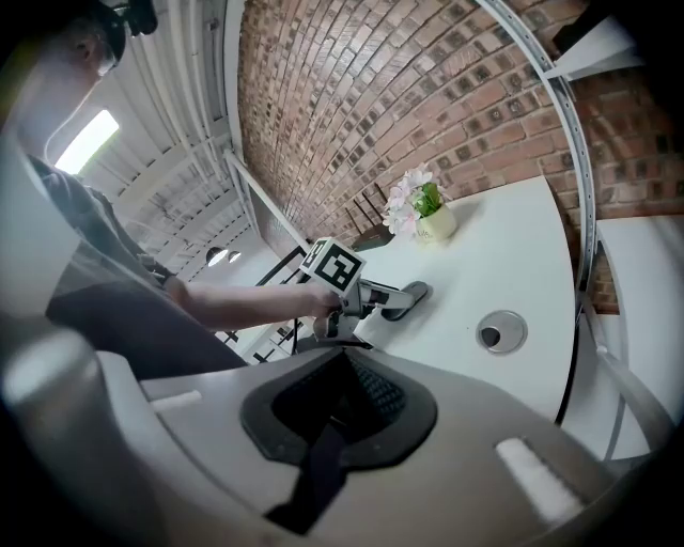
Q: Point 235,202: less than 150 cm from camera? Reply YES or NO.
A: NO
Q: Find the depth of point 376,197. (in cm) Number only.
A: 83
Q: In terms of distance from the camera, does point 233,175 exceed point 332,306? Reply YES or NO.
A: YES
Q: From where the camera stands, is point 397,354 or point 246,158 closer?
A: point 397,354
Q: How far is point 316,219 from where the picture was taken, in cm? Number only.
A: 157
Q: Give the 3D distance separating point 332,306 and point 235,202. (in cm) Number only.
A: 425
